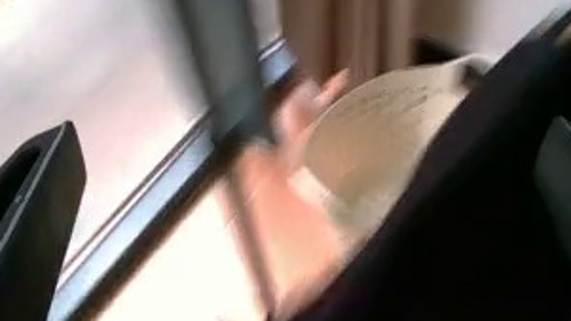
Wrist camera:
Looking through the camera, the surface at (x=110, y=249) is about 1.4 m away.
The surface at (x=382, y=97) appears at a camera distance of 1.3 m.
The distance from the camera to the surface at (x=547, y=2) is 1.3 m.
